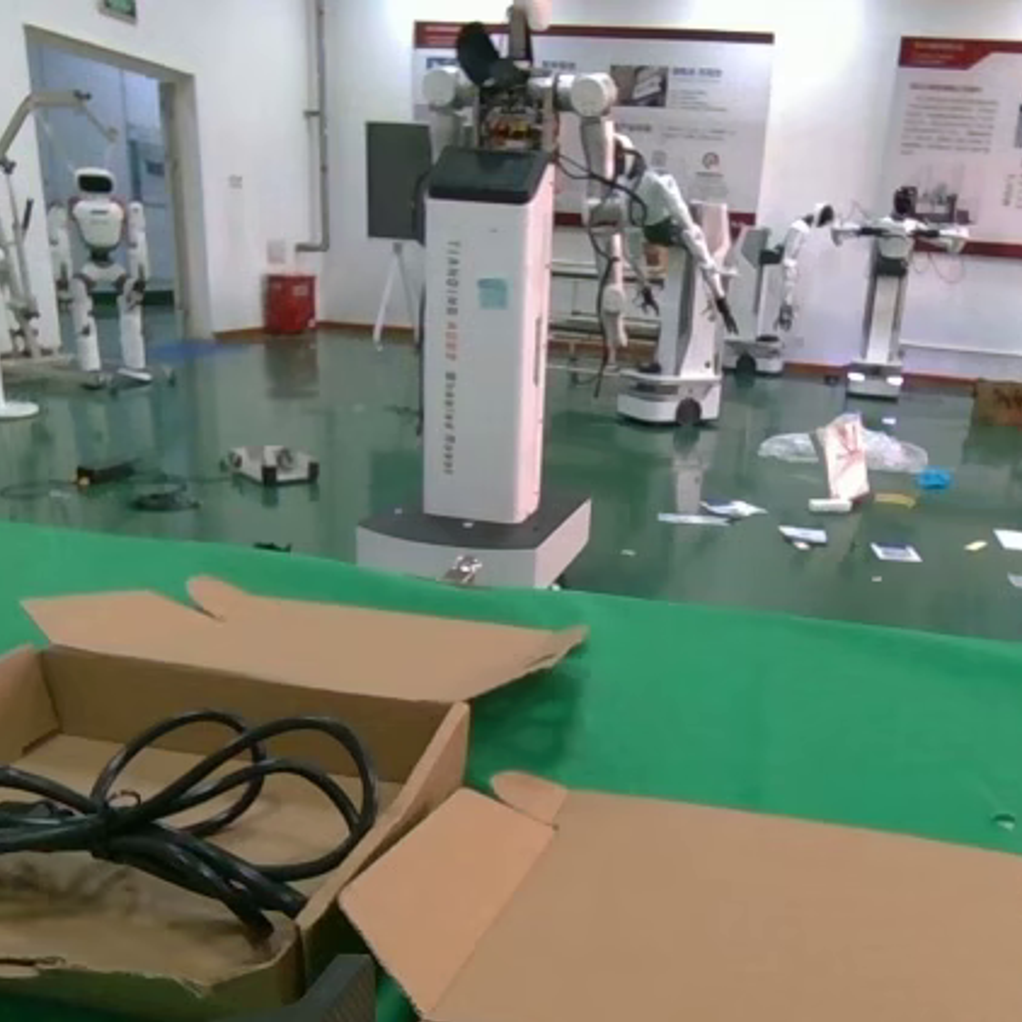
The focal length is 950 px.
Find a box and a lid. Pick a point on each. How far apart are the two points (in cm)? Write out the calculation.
Box: at (66, 926), depth: about 38.8 cm
Lid: at (308, 655), depth: about 57.6 cm
Gap in the image plane: about 10.5 cm
Depth gap = 57.6 - 38.8 = 18.8 cm
Distance = sqrt(gap in the image plane^2 + depth gap^2) = sqrt(10.5^2 + 18.8^2) = 21.5 cm
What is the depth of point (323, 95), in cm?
669.0
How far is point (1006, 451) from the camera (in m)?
5.520
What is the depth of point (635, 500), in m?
4.027
